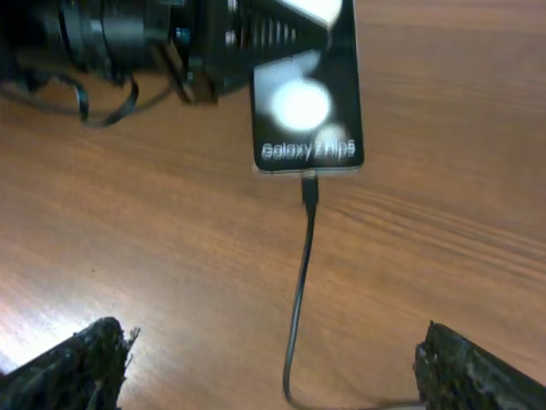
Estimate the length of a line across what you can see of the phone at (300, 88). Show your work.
True size ≈ 7.2 cm
Edges: (252, 92), (358, 84)
Size in pixels = √((358 − 252)² + (92 − 84)²) = 106 px
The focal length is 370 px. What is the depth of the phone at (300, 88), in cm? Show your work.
Distance = focal length × true size / size in pixels = 370 × 7.2 / 106 = 25.1 cm
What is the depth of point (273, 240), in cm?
41.7
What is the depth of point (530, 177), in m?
0.36
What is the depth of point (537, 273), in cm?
32.7
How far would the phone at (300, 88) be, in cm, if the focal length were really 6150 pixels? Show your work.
Distance = focal length × true size / size in pixels = 6150 × 7.2 / 106 = 417.7 cm
